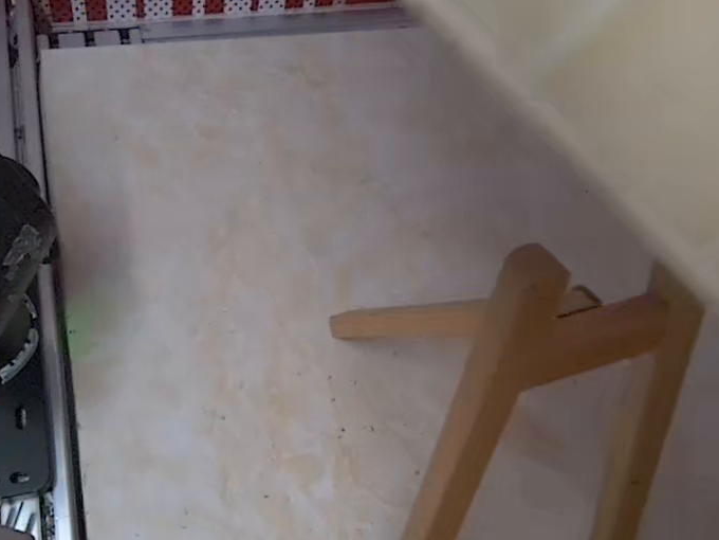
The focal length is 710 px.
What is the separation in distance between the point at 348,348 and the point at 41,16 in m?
0.401

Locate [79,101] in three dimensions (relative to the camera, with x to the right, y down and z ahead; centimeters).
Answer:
(-22.2, -12.3, 54.5)

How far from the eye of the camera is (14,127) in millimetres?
511

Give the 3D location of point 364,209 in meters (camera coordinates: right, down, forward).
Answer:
(0.001, -0.042, 0.555)

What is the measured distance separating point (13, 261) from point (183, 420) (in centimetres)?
15.5

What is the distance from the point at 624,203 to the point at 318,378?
0.393m

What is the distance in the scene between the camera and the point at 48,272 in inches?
18.30

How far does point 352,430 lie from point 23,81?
0.355m

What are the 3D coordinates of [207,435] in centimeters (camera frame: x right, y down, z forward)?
(-9.8, 9.9, 44.0)

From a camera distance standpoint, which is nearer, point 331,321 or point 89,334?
point 89,334

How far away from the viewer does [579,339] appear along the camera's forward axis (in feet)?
0.898

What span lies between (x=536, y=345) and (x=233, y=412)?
0.246 m

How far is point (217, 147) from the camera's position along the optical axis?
1.812 feet

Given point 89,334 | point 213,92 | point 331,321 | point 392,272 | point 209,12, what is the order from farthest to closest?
point 209,12, point 213,92, point 392,272, point 331,321, point 89,334

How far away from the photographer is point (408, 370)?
0.496 m

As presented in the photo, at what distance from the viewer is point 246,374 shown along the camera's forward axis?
18.37 inches

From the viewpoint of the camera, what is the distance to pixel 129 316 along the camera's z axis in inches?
18.37

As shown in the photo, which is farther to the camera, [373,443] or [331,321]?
[331,321]

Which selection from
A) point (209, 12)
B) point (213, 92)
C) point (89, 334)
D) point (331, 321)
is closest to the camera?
point (89, 334)

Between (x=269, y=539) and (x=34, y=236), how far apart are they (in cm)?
21.5

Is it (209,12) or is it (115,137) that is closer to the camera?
(115,137)

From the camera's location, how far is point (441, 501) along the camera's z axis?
29.4 centimetres

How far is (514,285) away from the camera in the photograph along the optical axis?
0.807 feet
